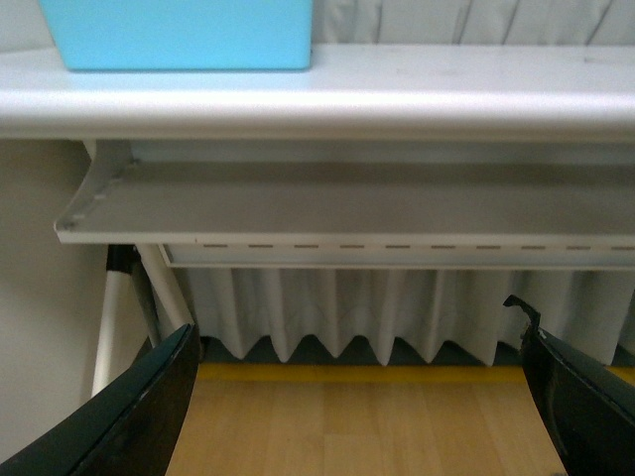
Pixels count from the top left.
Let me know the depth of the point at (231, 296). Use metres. around 0.823 metres
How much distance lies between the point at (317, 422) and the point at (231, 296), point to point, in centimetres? around 31.1 centimetres
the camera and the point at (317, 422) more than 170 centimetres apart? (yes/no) no
